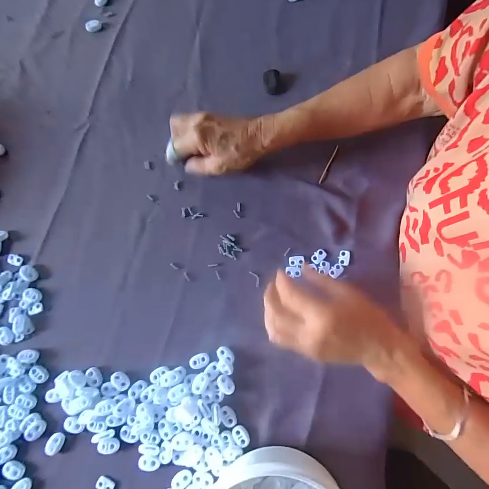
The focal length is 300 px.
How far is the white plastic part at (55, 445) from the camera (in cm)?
33.1
